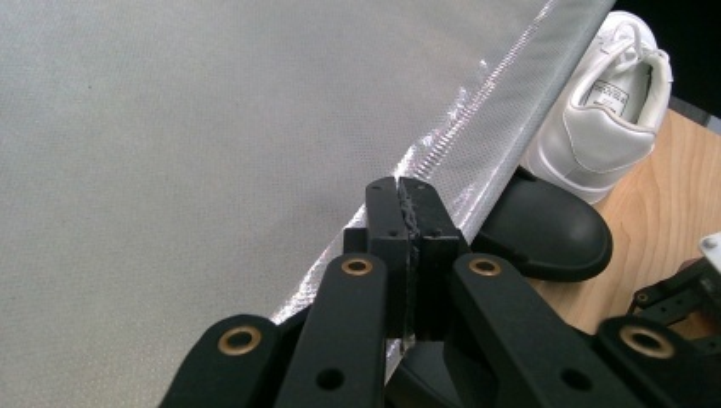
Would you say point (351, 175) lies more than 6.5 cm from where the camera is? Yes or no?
Yes
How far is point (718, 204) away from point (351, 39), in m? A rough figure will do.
Measured in 3D, the distance from point (718, 204) to point (351, 39) is 0.44 m.
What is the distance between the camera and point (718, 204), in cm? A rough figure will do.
Measured from the camera, point (718, 204) is 38 cm away.
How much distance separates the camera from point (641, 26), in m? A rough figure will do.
The distance from the camera to point (641, 26) is 0.36 m.
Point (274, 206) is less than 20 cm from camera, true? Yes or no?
Yes
